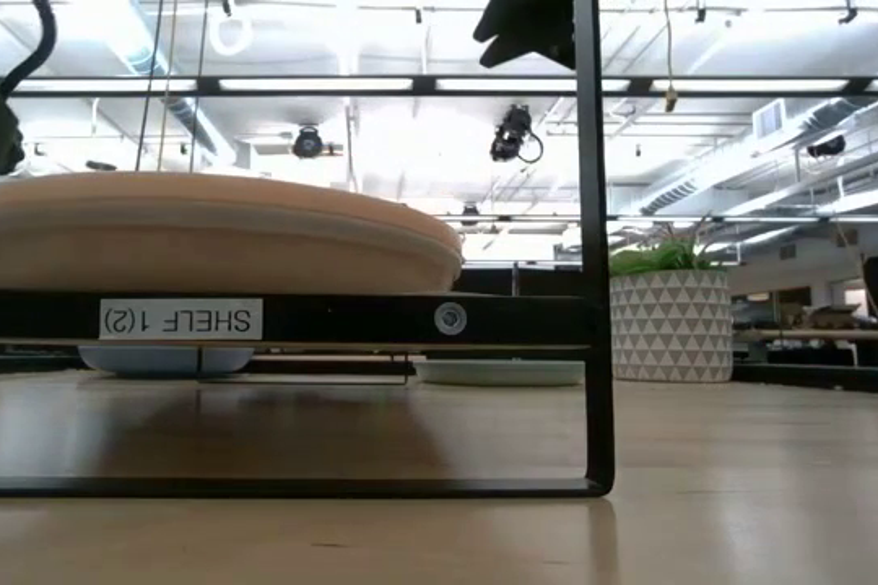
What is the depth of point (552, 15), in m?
0.437
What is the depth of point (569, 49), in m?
0.495
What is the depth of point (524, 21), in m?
0.443
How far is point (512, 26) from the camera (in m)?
0.444
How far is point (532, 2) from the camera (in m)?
0.398
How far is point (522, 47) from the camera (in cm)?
43.4
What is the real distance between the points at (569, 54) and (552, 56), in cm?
1.6
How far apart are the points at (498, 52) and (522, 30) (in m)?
0.029
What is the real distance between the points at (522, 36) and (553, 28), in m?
0.024
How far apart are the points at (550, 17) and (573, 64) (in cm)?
6.2
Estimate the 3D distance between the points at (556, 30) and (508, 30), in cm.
3.9
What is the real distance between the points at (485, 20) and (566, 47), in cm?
13.0
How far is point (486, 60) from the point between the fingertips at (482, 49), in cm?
1.4
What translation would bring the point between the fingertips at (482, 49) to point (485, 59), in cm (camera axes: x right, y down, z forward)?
0.6, 0.2, 1.3
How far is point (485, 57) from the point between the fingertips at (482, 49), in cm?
1.4
